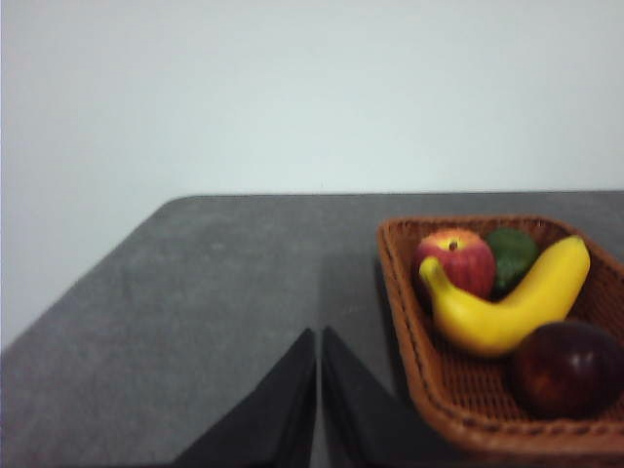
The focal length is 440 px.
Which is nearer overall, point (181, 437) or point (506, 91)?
point (181, 437)

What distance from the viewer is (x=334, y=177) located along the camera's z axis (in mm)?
729

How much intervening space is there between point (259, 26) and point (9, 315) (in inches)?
27.45

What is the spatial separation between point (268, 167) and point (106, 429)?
0.492 m

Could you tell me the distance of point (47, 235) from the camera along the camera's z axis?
768 mm

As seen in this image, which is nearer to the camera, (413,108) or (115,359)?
(115,359)

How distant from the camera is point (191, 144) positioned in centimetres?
70.5

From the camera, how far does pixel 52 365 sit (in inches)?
14.03

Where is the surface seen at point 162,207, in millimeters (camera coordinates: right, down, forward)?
(-250, -44, 706)

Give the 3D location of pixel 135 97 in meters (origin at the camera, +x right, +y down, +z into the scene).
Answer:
(-0.280, -0.208, 0.676)

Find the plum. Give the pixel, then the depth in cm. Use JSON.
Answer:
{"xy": [567, 369], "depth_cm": 26.2}

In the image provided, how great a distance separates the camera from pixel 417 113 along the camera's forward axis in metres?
0.687

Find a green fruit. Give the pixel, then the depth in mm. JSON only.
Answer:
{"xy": [514, 253], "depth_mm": 396}

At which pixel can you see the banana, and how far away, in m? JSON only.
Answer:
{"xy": [507, 303], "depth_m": 0.338}

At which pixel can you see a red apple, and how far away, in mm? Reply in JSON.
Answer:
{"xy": [457, 261], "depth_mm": 355}

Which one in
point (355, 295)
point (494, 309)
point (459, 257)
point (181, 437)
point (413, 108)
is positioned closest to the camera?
point (181, 437)

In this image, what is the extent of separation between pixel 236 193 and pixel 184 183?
3.35 inches

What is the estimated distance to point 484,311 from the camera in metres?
0.309

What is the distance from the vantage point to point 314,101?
0.678m

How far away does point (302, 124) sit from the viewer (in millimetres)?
693

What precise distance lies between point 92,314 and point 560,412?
1.291ft
